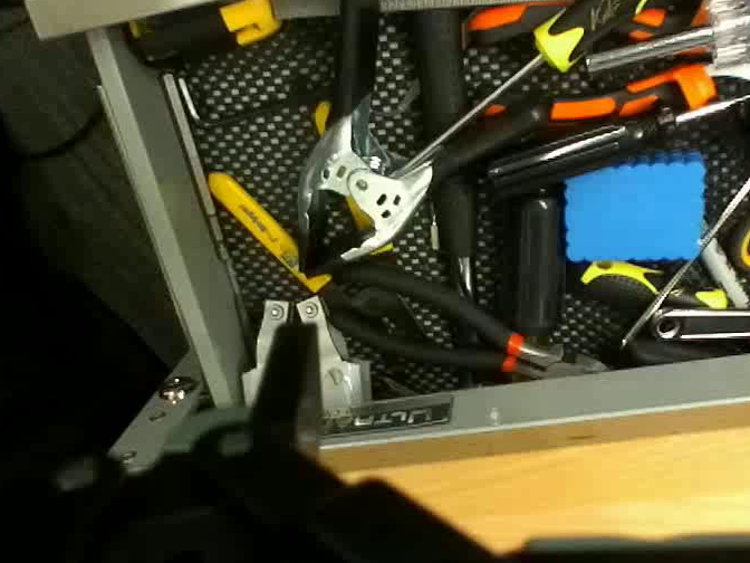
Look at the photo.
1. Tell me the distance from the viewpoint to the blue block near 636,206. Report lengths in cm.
The camera is 37.9 centimetres from the blue block near 636,206.
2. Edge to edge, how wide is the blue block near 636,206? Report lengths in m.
Something like 0.064 metres.
